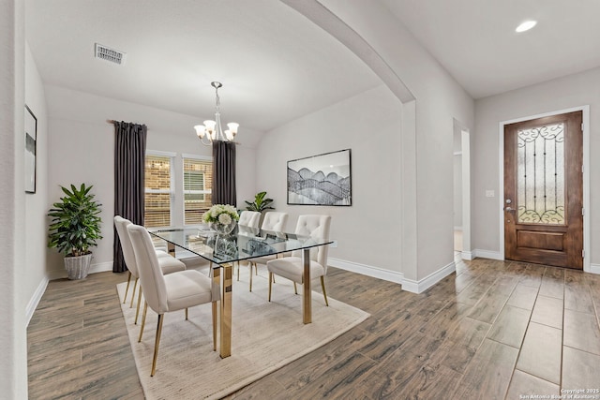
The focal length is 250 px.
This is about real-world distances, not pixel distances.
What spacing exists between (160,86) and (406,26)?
3.13 meters

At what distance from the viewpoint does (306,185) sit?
15.4ft

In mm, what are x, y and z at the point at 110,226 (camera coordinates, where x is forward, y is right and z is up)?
(4098, -3092, -427)

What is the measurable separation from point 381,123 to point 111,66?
342 cm

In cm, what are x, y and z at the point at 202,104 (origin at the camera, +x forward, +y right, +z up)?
(405, -158, 154)

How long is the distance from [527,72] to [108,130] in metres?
6.44

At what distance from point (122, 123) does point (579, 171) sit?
6.94 m

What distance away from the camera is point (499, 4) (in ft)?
7.70

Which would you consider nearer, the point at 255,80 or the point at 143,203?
the point at 255,80

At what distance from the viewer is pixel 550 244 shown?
3.85 meters

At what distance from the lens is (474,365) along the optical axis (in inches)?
65.0

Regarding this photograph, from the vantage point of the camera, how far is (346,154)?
13.1ft

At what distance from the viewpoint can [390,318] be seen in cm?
232

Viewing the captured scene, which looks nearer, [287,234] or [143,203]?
[287,234]

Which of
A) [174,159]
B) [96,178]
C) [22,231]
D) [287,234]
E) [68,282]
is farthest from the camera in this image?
[174,159]

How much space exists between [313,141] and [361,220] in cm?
170

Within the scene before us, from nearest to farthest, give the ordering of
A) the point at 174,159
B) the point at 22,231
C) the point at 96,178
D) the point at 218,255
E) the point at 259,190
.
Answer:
1. the point at 22,231
2. the point at 218,255
3. the point at 96,178
4. the point at 174,159
5. the point at 259,190

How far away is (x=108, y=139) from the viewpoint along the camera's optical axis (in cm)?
412

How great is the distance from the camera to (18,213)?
775 millimetres

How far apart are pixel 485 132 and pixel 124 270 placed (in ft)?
21.5

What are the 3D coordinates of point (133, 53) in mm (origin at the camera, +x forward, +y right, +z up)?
(2652, -1754, 1542)

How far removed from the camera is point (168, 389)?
4.85 ft

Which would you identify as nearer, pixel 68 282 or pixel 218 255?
pixel 218 255
